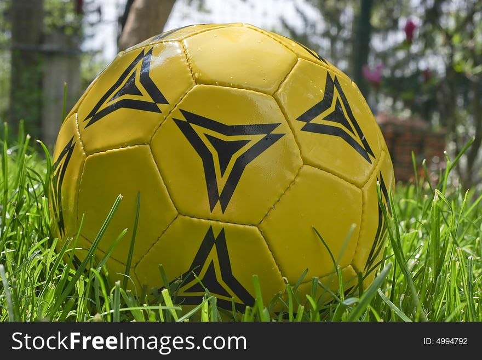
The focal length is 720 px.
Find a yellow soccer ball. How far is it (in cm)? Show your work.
Location: (225, 166)
Edges: (58, 141), (390, 190)
Apparent size = sqrt((390 - 58)**2 + (190 - 141)**2) = 336 px
True size ~ 21.5 cm
Depth = focal length * true size / apparent size = 720 * 21.5 / 336 = 46.1 cm
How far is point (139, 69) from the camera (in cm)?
48.8
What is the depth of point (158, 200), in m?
0.448
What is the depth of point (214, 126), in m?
0.453
